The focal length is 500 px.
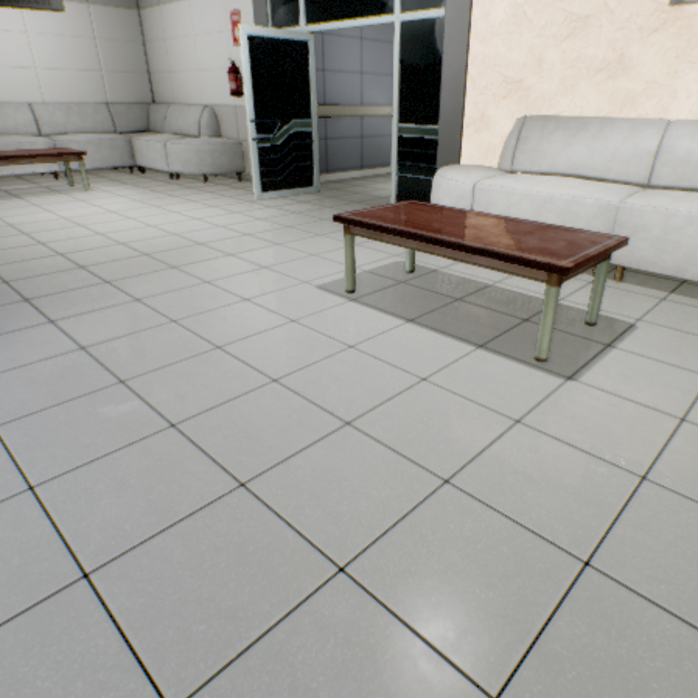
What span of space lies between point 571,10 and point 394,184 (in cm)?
256

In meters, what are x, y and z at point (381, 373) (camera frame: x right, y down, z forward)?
(0.17, 0.12, 2.43)

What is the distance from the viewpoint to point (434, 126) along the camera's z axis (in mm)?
5339

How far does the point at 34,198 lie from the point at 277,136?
10.7 ft

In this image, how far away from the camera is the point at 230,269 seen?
3.94m

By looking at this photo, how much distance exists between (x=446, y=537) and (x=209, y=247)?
3.67 metres

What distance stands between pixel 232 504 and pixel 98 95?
9.67 m

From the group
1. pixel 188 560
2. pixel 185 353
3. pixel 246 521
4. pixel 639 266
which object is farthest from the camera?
pixel 639 266

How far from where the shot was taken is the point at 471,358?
2551 mm

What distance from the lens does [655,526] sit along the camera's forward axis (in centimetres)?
152

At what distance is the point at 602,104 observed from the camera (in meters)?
4.00

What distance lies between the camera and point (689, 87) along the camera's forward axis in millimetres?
3533

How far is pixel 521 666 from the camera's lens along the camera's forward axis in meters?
1.17

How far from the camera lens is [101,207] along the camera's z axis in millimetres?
6183

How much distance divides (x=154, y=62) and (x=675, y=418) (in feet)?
33.6

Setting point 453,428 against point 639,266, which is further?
point 639,266

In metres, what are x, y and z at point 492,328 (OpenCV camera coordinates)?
(0.85, -0.12, 2.88)

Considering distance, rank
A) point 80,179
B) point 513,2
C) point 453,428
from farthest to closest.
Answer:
point 80,179
point 513,2
point 453,428

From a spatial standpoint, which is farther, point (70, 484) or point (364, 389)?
point (364, 389)

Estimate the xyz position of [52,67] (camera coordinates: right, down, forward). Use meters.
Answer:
(-4.82, -4.62, 8.39)

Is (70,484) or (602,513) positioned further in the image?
(70,484)

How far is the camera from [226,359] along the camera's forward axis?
259 centimetres

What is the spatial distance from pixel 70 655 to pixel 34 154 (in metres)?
7.09
